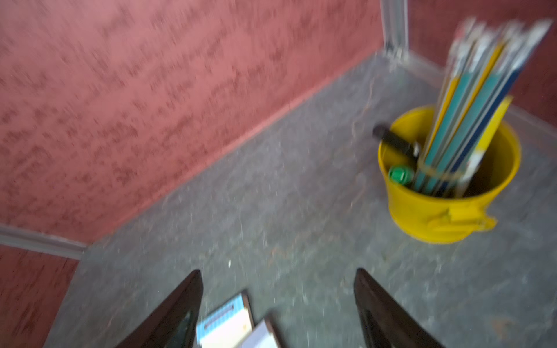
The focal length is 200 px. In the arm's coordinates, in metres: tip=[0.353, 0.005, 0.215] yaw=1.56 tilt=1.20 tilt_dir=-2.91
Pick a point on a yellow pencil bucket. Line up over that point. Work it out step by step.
Yellow pencil bucket: at (438, 220)
Going straight down, the gripper lands at: (366, 314)
Offset right in the image ≈ 0.093 m
Offset up in the image ≈ 0.058 m
Image right, in the arm's axes = (cos(yaw), sin(yaw)) = (cos(1.56), sin(1.56)) = (0.011, 1.000)
Image up, in the arm's axes = (-sin(yaw), cos(yaw)) = (-1.000, 0.011)
Move = offset right · image right + offset up · image up = 0.093 · (0.011, 1.000) + 0.058 · (-1.000, 0.011) = (-0.057, 0.094) m
Goal = tip + move = (0.353, 0.005) + (-0.057, 0.094) = (0.296, 0.099) m
Distance to move = √((-0.057)² + 0.094²) = 0.110 m
Lined up to begin with (within 0.02 m)? 0.110 ≥ 0.02, so no
